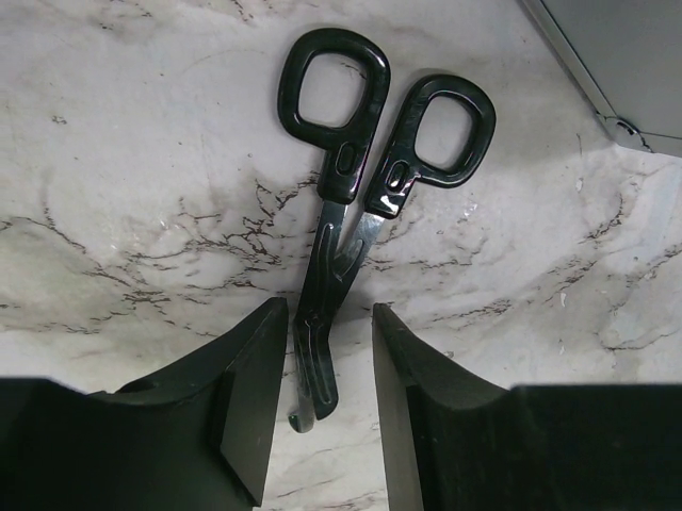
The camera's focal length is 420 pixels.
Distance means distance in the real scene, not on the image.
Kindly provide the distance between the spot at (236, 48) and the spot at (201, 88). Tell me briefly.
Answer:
Around 1.5 centimeters.
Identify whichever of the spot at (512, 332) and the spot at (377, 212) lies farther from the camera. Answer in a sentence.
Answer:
The spot at (512, 332) is the farther one.
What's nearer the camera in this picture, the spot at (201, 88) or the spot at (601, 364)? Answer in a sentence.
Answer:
The spot at (201, 88) is nearer.
